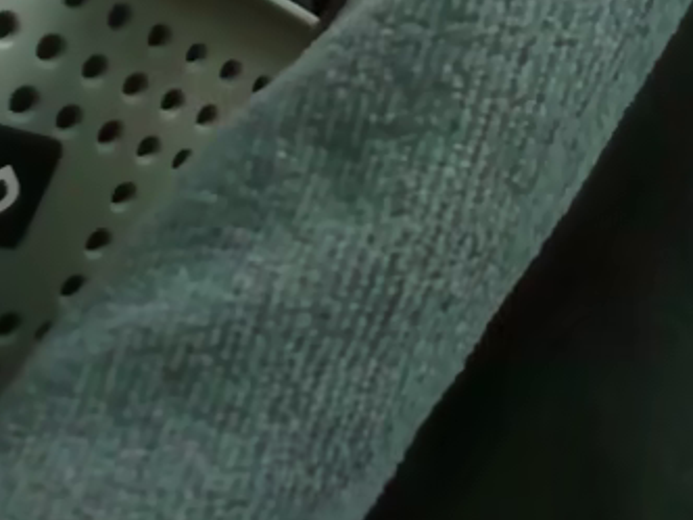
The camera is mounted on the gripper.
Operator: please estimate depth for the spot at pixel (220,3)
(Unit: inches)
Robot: 9.4 in
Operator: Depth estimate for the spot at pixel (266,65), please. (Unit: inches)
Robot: 10.1 in
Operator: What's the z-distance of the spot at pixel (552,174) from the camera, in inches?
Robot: 4.2 in
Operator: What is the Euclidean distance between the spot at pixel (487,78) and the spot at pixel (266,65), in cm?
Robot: 15.9 cm
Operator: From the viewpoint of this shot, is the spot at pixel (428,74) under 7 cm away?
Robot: no
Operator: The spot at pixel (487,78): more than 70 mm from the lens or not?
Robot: yes
